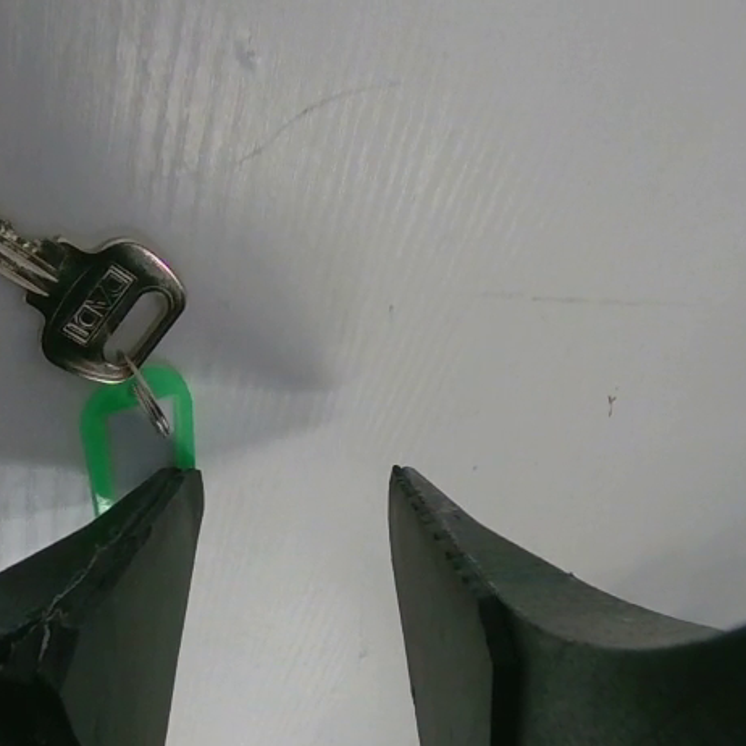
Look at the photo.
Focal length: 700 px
Query: How big is the sideways gap from the hand to the green tag, and which way? (in millimetres)
Result: Best guess: 34 mm left.
Query: How big is the sideways gap from the hand to the key, and which way? (in millimetres)
Result: Best guess: 35 mm left.
Query: gripper pushed 20 mm where it points... still short of the key? (Y/N)
Result: N
